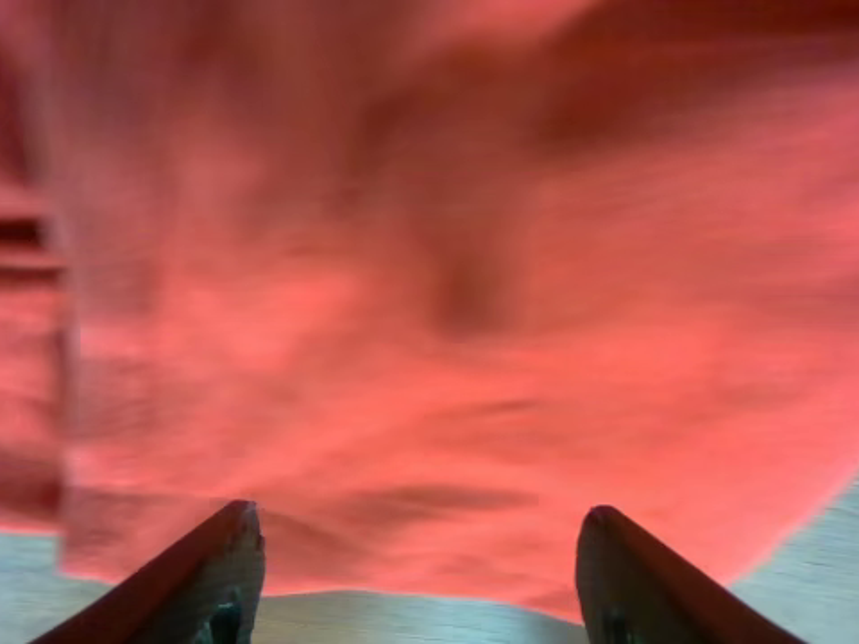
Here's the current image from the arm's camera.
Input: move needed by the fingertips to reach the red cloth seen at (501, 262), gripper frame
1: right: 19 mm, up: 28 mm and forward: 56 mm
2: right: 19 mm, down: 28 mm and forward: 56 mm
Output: 1
